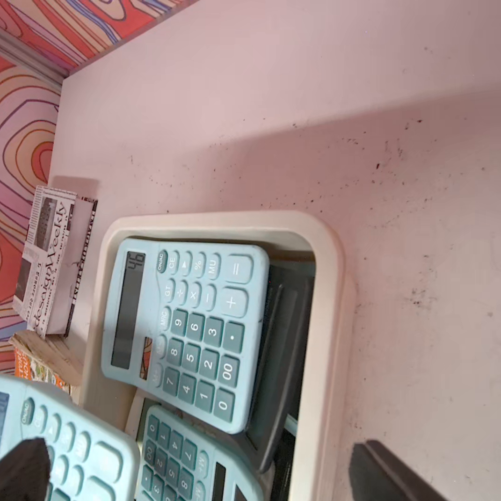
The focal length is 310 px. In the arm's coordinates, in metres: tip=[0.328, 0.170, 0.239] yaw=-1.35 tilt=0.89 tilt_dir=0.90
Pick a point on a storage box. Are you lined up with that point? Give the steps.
Storage box: pixel (330, 340)
Spot straight below the gripper: (314, 409)
Gap right in the picture ≈ 0.011 m
Gap up in the picture ≈ 0.034 m
Picture right, in the arm's axes = (cos(yaw), sin(yaw)) = (cos(-1.35), sin(-1.35)) = (0.219, -0.976)
Picture up, in the arm's axes = (-sin(yaw), cos(yaw)) = (0.976, 0.219)
Move = gap right · picture right + gap up · picture up = 0.011 · (0.219, -0.976) + 0.034 · (0.976, 0.219) = (0.036, -0.003) m
Target = tip + move = (0.328, 0.170) + (0.036, -0.003) = (0.364, 0.167) m
Distance to move = √(0.036² + (-0.003)²) = 0.036 m
Lined up (within 0.02 m)? 0.036 ≥ 0.02, so no
